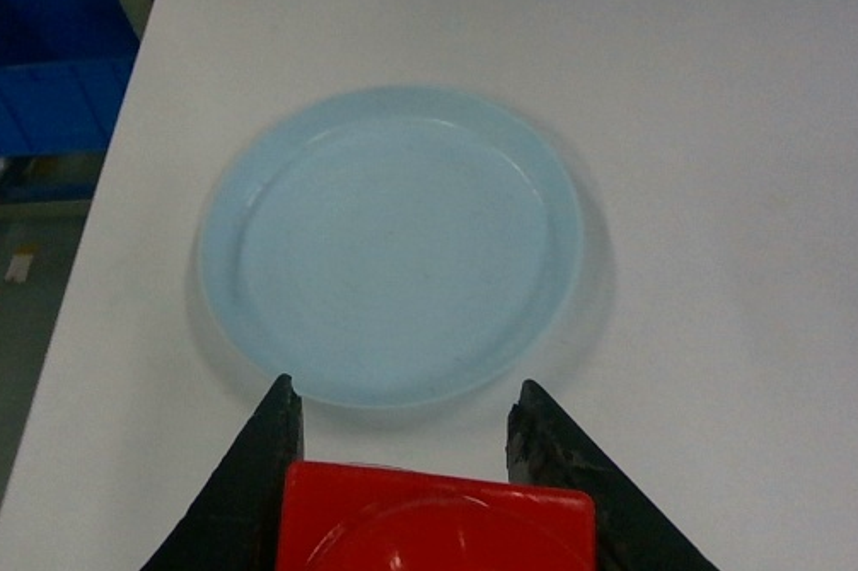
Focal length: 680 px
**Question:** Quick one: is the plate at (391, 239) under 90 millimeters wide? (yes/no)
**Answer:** No.

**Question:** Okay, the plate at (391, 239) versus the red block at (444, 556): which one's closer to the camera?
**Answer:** The red block.

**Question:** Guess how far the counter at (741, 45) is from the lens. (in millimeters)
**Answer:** 382 millimeters.

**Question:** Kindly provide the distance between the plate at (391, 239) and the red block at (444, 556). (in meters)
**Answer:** 0.279 meters.

